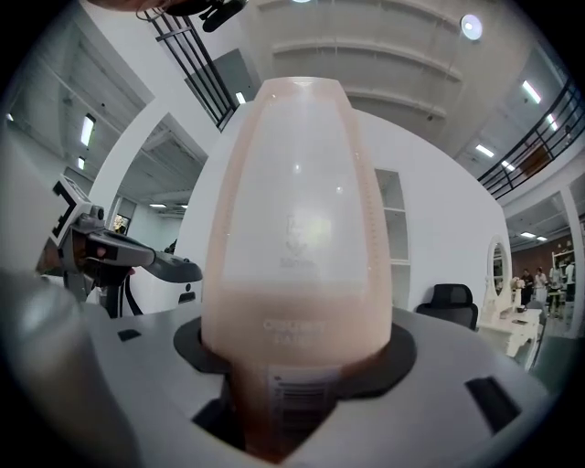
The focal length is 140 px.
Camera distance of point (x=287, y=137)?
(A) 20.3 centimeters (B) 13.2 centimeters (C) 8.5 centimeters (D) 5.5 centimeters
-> C
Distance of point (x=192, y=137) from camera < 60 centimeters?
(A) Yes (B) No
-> B
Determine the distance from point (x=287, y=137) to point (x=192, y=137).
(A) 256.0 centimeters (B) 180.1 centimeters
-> B
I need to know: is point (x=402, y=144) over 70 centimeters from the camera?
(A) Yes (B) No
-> A
